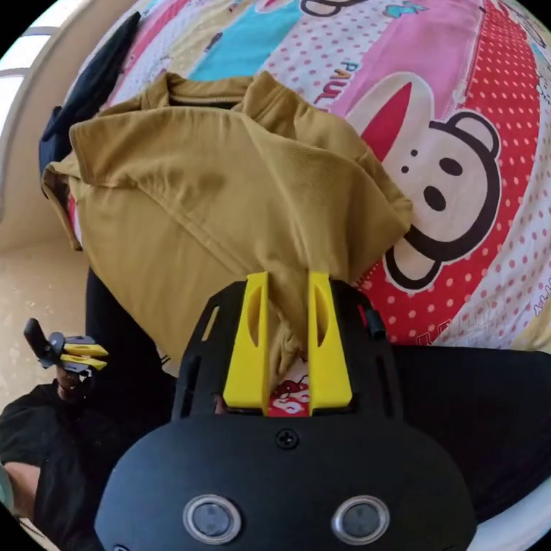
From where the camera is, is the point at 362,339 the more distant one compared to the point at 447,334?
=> no
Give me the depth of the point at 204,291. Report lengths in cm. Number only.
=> 23.1
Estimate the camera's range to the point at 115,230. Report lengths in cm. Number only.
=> 27.3
